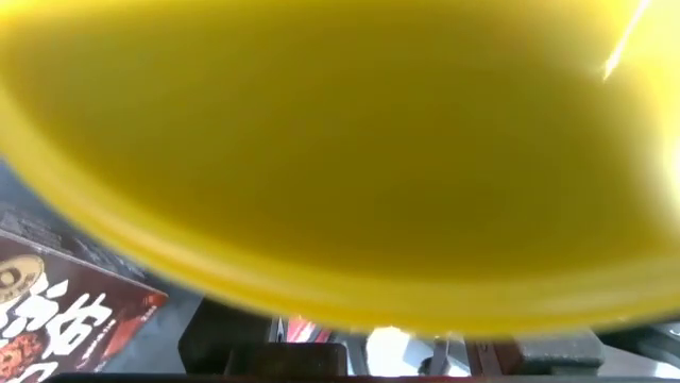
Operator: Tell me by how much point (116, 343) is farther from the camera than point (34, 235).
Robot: 0.072 m
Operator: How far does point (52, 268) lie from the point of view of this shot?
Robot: 0.127 m
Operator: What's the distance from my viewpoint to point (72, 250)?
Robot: 0.142 m
